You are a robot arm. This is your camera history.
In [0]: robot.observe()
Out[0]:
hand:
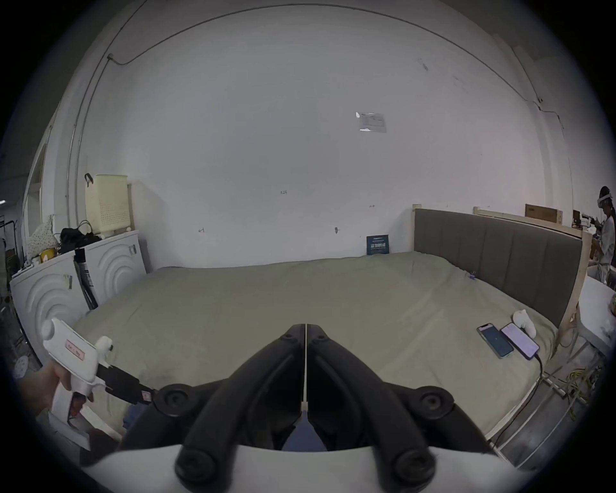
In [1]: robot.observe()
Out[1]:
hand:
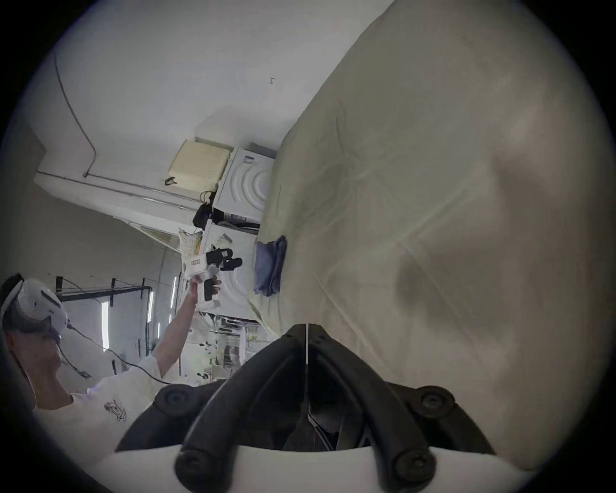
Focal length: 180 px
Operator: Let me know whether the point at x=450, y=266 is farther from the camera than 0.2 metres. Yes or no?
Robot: No
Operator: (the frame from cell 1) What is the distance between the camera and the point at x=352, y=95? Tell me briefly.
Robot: The camera is 0.316 metres from the point at x=352, y=95.
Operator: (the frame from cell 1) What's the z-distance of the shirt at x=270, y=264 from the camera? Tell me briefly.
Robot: That's 0.495 metres.
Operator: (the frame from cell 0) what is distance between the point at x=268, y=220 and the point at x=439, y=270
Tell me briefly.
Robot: Looks like 1.059 metres.
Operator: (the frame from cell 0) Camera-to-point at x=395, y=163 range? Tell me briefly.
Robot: Around 1.149 metres.
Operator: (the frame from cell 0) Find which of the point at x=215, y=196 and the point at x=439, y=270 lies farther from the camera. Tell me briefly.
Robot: The point at x=215, y=196 lies farther out.
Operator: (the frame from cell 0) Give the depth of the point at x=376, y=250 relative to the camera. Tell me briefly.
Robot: Looks like 1.278 metres.
